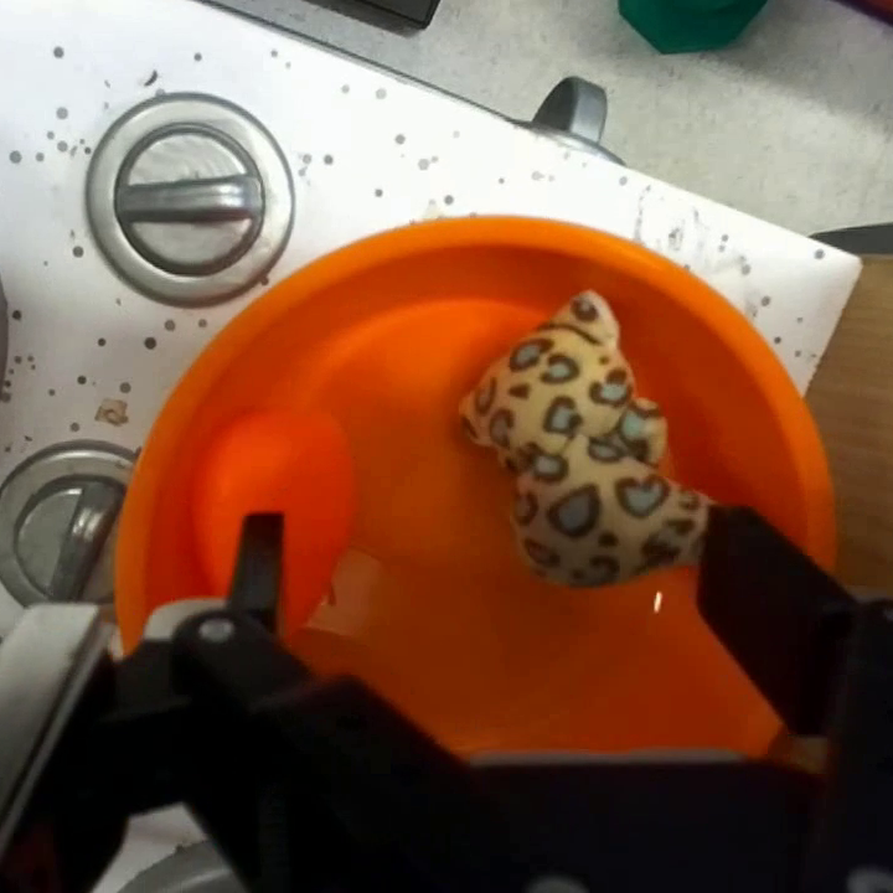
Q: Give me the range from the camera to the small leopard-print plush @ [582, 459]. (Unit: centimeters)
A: 20.5 cm
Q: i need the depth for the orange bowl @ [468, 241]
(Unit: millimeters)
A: 194 mm
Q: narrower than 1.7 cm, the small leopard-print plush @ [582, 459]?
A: No
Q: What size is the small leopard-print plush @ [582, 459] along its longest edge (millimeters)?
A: 61 mm
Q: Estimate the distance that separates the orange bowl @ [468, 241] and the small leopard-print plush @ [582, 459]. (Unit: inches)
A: 2.2 in
